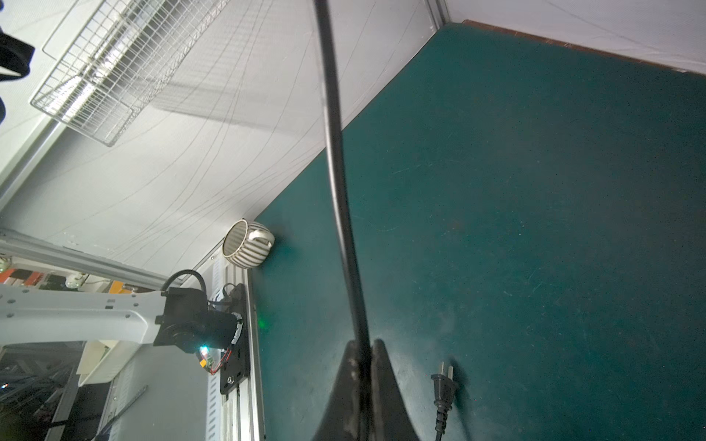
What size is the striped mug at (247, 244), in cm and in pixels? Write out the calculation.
Real size ~ 11.1 cm
Edges: (227, 233), (267, 255)
Apparent size = sqrt((267 - 227)**2 + (255 - 233)**2) = 46 px
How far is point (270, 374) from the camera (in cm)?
43.4
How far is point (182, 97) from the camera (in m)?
0.52
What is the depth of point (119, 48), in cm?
43.5
